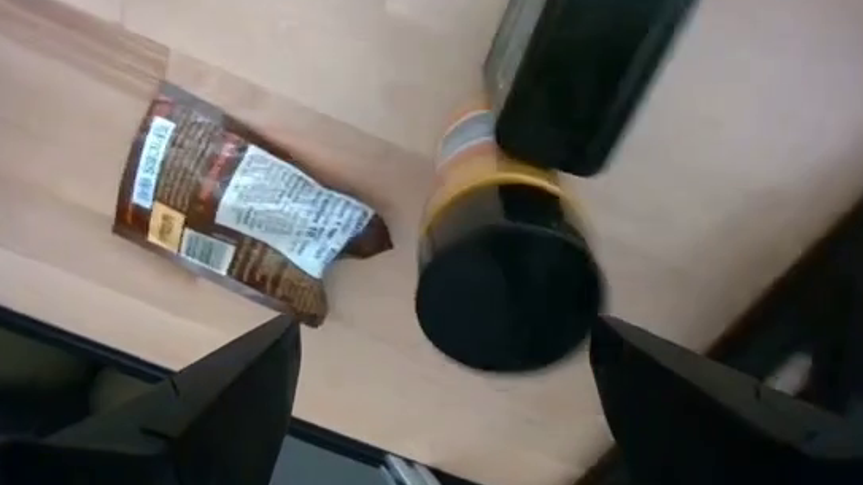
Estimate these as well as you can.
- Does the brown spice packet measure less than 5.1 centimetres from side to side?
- No.
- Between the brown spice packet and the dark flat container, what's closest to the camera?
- The dark flat container.
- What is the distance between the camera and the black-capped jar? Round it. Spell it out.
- Eleven centimetres.
